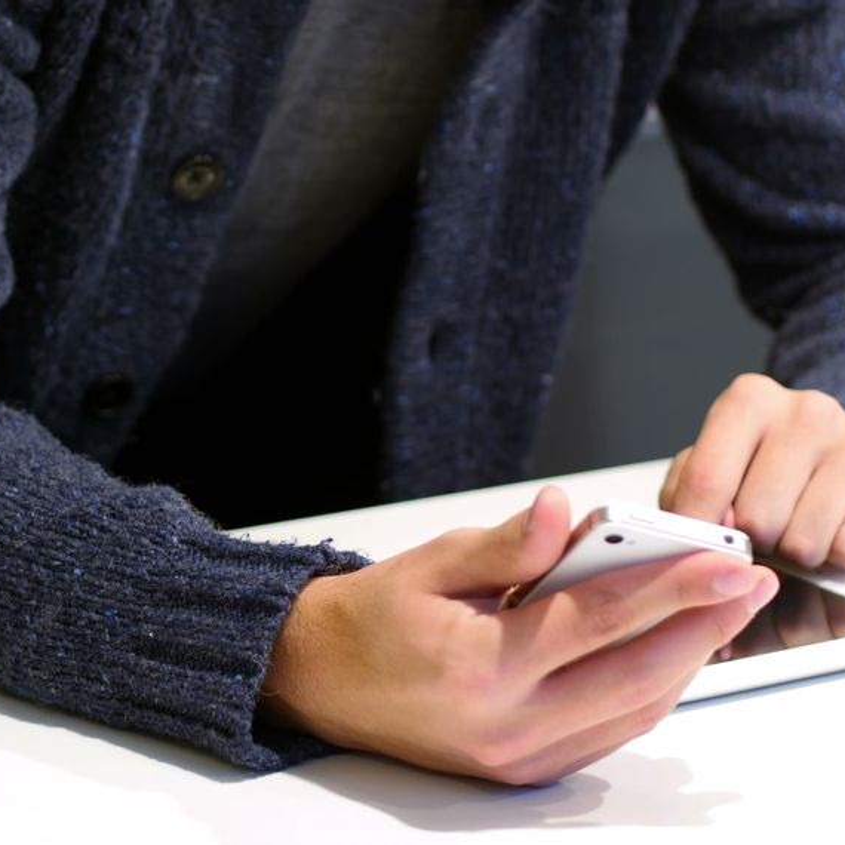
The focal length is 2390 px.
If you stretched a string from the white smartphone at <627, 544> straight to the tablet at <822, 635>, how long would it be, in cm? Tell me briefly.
Straight line: 19.0 centimetres.

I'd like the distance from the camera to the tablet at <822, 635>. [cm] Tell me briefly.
It's about 94.8 centimetres away.

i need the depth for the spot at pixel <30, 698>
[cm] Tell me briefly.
It's about 92.4 centimetres away.

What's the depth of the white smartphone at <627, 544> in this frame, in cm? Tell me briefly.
That's 79.1 centimetres.

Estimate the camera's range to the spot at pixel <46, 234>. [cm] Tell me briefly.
Around 120.1 centimetres.

